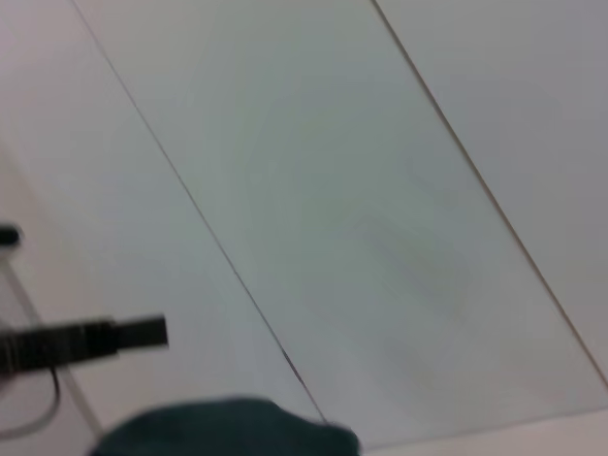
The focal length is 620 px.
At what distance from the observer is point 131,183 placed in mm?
857

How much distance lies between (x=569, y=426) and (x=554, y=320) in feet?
0.32

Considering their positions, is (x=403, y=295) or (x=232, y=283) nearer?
(x=403, y=295)

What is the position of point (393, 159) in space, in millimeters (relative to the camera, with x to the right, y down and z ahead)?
(81, -62, 560)

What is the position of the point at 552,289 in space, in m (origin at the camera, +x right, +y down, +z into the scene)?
(0.201, 0.050, 0.507)

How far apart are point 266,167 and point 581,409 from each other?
0.38 meters

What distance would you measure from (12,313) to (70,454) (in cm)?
32.9

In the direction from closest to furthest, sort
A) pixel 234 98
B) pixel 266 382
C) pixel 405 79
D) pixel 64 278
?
pixel 405 79 < pixel 234 98 < pixel 266 382 < pixel 64 278

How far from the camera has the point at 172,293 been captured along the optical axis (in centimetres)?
89.5

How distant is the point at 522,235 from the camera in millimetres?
506

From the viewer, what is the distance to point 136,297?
971 millimetres

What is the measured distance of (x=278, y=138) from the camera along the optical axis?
64.3 centimetres

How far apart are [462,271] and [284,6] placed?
0.29 m

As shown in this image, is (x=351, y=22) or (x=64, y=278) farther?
(x=64, y=278)

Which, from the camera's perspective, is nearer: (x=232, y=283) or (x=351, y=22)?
(x=351, y=22)

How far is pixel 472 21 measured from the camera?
0.47m

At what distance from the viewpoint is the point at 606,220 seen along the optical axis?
45.7cm

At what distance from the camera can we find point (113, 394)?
3.902 feet

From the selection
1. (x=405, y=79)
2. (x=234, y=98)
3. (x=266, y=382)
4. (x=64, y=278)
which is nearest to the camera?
(x=405, y=79)

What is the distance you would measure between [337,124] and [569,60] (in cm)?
21.7

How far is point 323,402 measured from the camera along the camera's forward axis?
29.93 inches

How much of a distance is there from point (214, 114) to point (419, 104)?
26.1 centimetres

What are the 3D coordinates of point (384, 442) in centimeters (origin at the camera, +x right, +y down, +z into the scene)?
(9.1, 24.3, 71.2)
